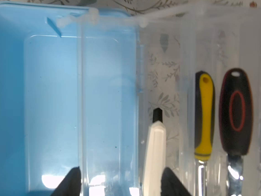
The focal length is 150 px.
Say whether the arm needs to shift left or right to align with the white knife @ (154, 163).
right
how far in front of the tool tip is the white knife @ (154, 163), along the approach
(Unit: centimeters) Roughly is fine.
approx. 5cm
